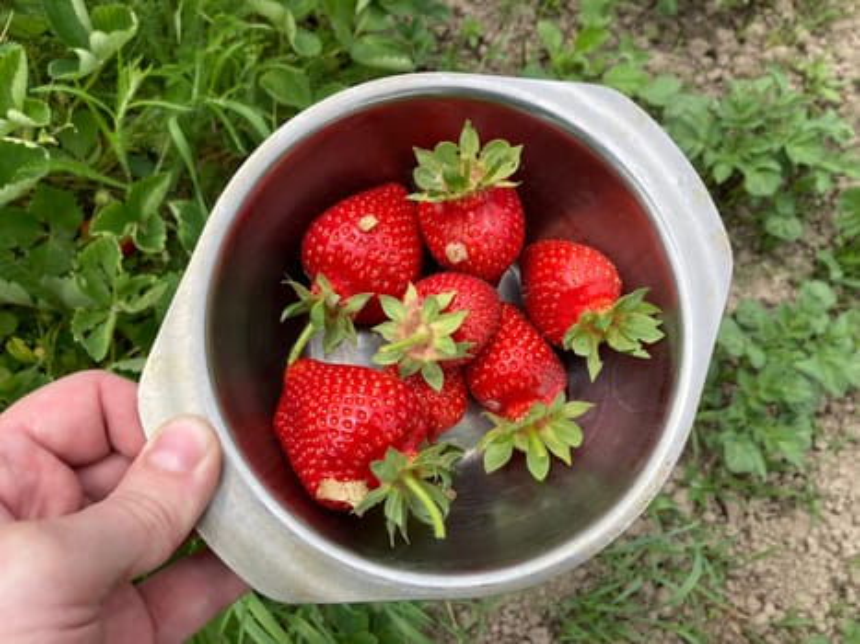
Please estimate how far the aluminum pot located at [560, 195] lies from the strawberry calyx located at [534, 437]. 7.9 centimeters.
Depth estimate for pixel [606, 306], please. 43.3 centimeters.
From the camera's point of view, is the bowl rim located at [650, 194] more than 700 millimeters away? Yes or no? No.
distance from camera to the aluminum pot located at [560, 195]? 45.2 centimeters.
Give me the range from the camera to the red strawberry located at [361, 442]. 41.6 centimeters.
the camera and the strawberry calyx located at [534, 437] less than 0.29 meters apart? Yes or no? No.
